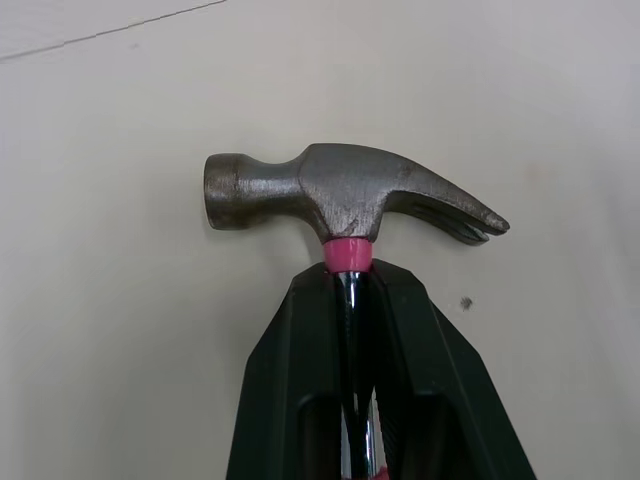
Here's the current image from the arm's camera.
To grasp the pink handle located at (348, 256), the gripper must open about 1.1 centimeters.
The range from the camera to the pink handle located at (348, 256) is 9.1 centimeters.
